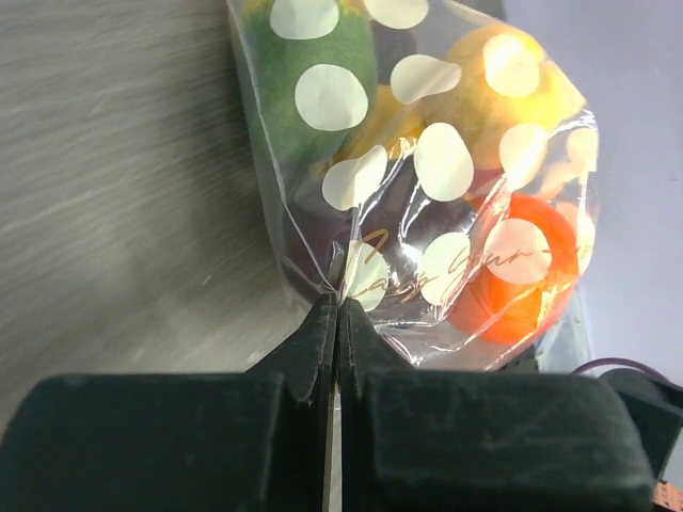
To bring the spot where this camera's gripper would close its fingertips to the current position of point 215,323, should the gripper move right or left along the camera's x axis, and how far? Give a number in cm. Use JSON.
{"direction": "left", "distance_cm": 6.0}

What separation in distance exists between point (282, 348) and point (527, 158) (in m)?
0.130

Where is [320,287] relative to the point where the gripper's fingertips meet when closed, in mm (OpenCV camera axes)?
(-5, -6, 0)

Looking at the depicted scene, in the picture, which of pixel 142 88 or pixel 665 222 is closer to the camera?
pixel 142 88

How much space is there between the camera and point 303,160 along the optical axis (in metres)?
0.161

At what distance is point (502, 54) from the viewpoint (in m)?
0.172

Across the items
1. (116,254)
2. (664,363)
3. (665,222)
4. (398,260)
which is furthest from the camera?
(664,363)

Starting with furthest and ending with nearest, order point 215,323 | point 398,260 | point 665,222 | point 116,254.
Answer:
point 665,222, point 215,323, point 116,254, point 398,260

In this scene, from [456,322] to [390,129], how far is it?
84mm

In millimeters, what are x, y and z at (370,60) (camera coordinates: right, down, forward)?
(12, -79, 167)

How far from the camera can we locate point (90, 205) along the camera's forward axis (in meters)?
0.167

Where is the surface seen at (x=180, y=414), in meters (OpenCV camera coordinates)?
(-0.013, 0.012, 0.033)

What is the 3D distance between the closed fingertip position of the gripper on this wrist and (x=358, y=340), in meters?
0.049

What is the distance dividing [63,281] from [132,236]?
0.104 feet

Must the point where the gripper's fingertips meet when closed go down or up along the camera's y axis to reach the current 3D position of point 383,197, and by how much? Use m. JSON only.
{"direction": "up", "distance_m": 0.038}

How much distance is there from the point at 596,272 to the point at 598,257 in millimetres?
26

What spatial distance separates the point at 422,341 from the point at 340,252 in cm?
5.6

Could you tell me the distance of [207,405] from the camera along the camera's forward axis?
0.033 m

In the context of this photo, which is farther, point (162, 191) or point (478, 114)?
point (162, 191)

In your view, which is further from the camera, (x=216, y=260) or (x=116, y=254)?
(x=216, y=260)

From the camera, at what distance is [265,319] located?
0.228 m

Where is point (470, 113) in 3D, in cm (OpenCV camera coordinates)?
(5.1, -5.7, 16.4)

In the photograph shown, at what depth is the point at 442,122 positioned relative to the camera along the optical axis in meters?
0.160

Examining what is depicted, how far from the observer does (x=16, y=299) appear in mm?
150

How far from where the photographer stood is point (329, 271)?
0.146m

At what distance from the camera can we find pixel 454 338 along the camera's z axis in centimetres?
18.0

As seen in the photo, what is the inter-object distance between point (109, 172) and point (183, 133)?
3.9cm
